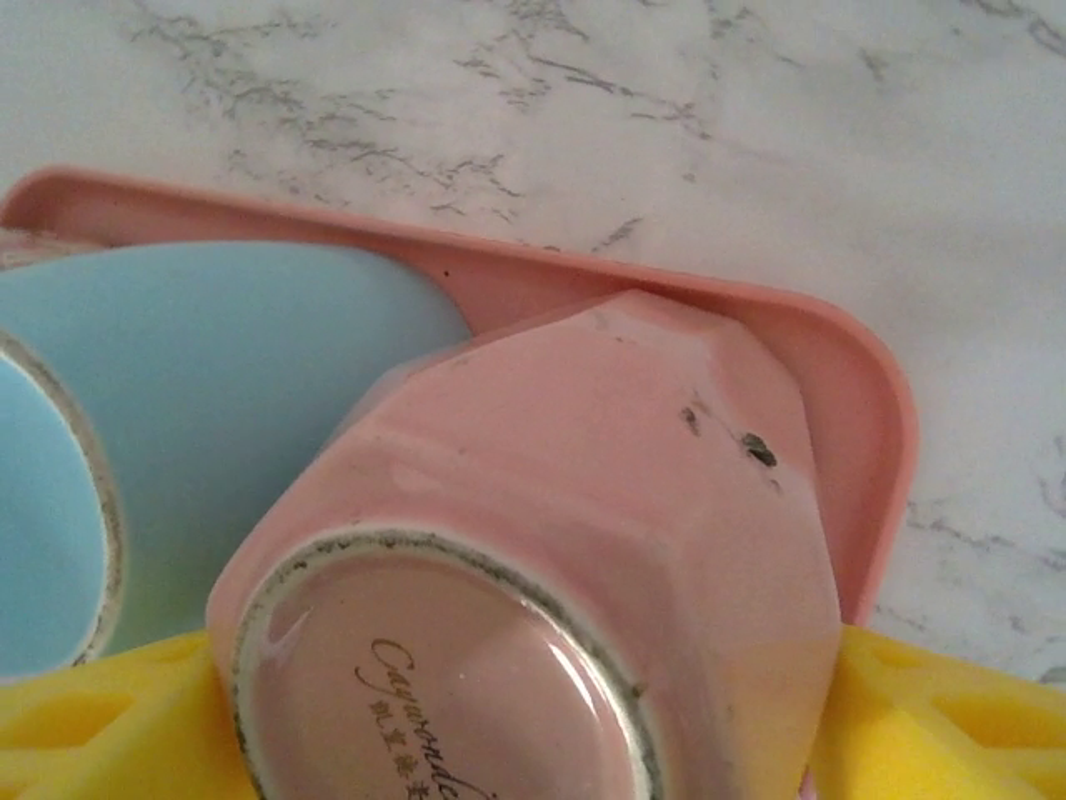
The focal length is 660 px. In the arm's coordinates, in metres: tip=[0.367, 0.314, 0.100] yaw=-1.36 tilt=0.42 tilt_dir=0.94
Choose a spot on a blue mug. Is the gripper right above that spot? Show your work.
Blue mug: pixel (179, 375)
Going straight down, the gripper lands at: (536, 658)
Gap right in the image ≈ -0.050 m
Gap up in the image ≈ 0.039 m
Image right, in the arm's axes = (cos(yaw), sin(yaw)) = (cos(-1.36), sin(-1.36)) = (0.209, -0.978)
Image up, in the arm's axes = (-sin(yaw), cos(yaw)) = (0.978, 0.209)
Move = gap right × image right + gap up × image up = -0.050 × (0.209, -0.978) + 0.039 × (0.978, 0.209) = (0.028, 0.057) m
New position = tip + move = (0.367, 0.314) + (0.028, 0.057) = (0.395, 0.371) m
Length of the move = √(0.028² + 0.057²) = 0.064 m
Lined up (within 0.02 m)? 0.064 ≥ 0.02, so no
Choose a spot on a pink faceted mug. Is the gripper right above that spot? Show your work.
Pink faceted mug: pixel (542, 582)
Going straight down, the gripper lands at: (536, 658)
Gap right in the image ≈ 0.011 m
Gap up in the image ≈ 0.026 m
Image right, in the arm's axes = (cos(yaw), sin(yaw)) = (cos(-1.36), sin(-1.36)) = (0.209, -0.978)
Image up, in the arm's axes = (-sin(yaw), cos(yaw)) = (0.978, 0.209)
Move = gap right × image right + gap up × image up = 0.011 × (0.209, -0.978) + 0.026 × (0.978, 0.209) = (0.028, -0.005) m
New position = tip + move = (0.367, 0.314) + (0.028, -0.005) = (0.395, 0.309) m
Length of the move = √(0.028² + (-0.005)²) = 0.028 m
Lined up (within 0.02 m)? 0.028 ≥ 0.02, so no
